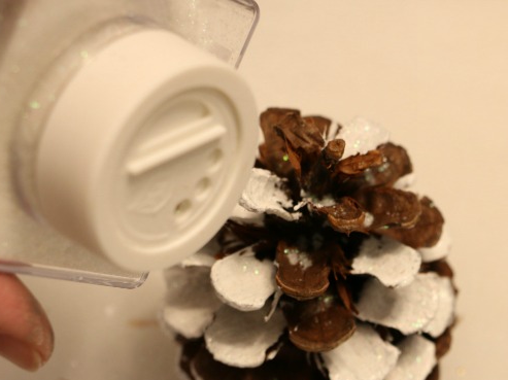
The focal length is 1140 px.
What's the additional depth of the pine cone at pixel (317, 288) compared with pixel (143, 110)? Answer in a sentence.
The pine cone at pixel (317, 288) is 55 millimetres farther back.
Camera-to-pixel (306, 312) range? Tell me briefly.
253 millimetres.
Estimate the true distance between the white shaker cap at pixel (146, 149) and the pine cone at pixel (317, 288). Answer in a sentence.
The distance is about 65 millimetres.
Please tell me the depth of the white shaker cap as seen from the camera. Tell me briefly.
Close to 191 millimetres.
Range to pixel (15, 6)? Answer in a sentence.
It's 195 millimetres away.
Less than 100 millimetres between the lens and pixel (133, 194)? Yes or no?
no
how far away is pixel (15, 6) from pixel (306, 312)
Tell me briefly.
Around 97 millimetres.
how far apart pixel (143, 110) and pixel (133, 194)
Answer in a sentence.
The distance is about 16 millimetres.
